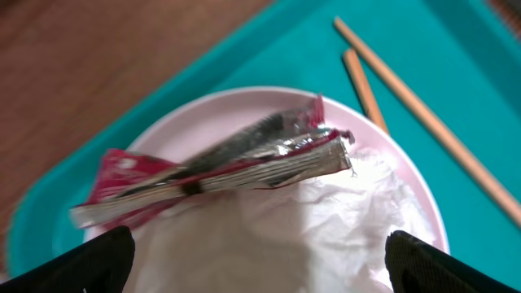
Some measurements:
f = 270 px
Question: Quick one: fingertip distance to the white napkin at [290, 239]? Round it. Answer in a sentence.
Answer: The white napkin at [290, 239] is 6 cm away.

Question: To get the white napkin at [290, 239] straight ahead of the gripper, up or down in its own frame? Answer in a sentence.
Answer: You'd move down.

